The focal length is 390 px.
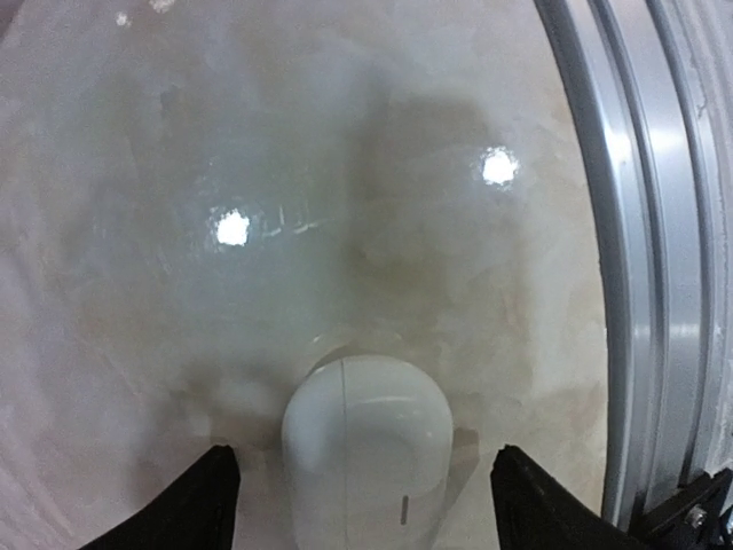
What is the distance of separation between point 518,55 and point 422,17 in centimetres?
2.7

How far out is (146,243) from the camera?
0.086m

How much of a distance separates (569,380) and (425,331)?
5.0 cm

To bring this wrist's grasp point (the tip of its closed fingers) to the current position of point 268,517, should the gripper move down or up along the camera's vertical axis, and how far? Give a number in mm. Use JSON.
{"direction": "down", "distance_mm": 23}

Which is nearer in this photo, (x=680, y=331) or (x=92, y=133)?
(x=92, y=133)

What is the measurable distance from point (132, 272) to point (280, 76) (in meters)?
0.060

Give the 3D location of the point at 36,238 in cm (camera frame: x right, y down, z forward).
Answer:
(-9.1, -0.9, 8.2)

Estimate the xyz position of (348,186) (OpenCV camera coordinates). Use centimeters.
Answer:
(-0.3, -1.9, 8.9)

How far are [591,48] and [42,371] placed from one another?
190 millimetres

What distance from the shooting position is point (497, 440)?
10.3 cm

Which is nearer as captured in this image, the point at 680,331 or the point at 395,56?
the point at 395,56

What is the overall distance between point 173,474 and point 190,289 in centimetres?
5.9

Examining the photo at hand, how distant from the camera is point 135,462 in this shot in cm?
9.4

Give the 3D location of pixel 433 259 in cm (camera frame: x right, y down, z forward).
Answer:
(1.7, -0.3, 9.3)

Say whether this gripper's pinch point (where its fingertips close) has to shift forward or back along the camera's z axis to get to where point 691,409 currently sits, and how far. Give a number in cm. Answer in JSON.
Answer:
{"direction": "forward", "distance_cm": 2.0}

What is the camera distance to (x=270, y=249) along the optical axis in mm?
89

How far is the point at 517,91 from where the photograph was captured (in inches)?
3.49

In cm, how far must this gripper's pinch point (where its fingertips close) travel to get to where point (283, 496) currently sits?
2.8

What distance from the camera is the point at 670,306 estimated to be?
0.103 m

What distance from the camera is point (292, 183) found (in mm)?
88

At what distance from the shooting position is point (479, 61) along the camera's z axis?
8.7cm

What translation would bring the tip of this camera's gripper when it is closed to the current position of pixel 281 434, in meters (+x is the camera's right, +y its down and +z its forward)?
(-0.022, -0.009, 0.003)

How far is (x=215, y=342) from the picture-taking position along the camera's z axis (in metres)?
0.091

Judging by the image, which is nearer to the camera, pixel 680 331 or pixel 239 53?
pixel 239 53
